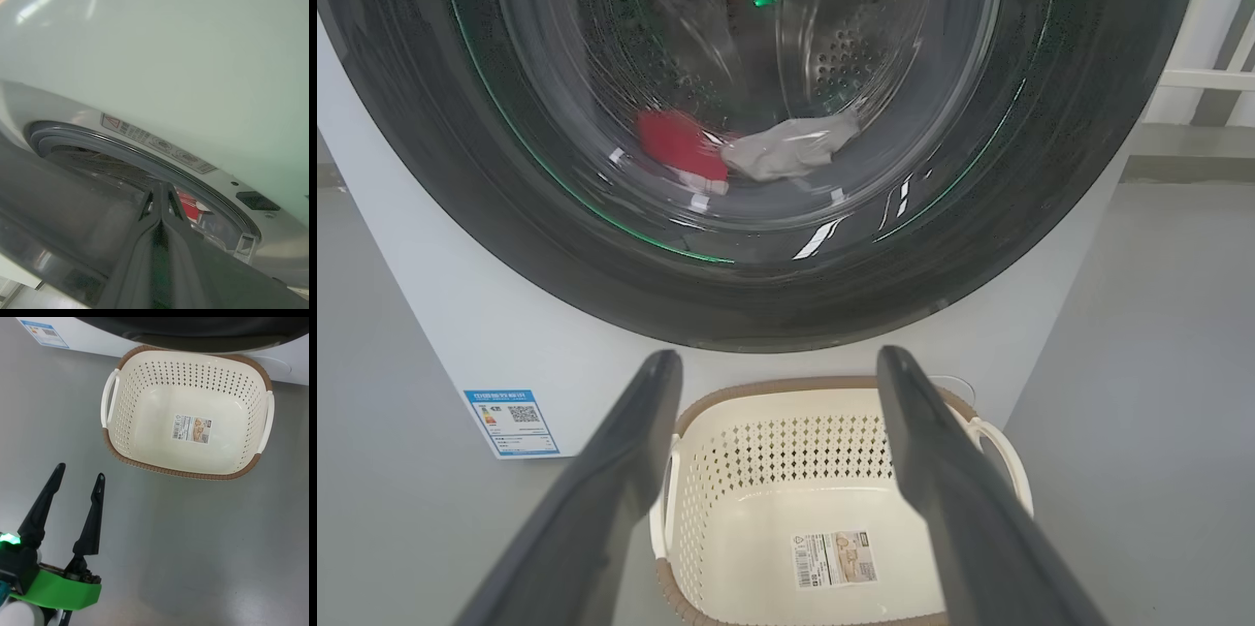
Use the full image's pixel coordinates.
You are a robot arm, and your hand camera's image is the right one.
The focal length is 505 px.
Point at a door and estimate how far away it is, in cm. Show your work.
Pixel: (427, 127)
Opposite edges: (385, 136), (1126, 136)
Span in pixels = 1126 - 385 = 741 px
Physical span ≈ 46.1 cm
Distance = focal length × physical span / span in pixels = 505 × 46.1 / 741 = 31.4 cm
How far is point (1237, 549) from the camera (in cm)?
49.0
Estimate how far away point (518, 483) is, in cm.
55.7
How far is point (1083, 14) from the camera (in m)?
0.28
